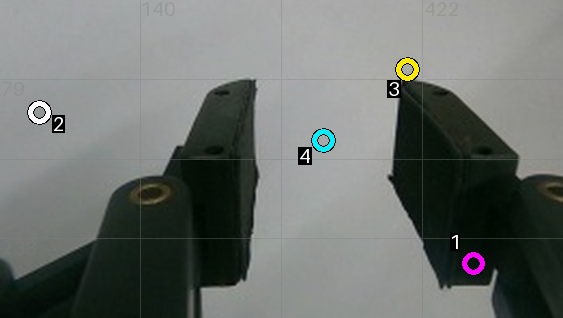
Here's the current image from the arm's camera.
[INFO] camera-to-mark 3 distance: 23 cm
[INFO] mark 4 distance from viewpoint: 20 cm
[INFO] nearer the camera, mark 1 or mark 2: mark 1
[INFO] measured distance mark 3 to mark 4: 7 cm
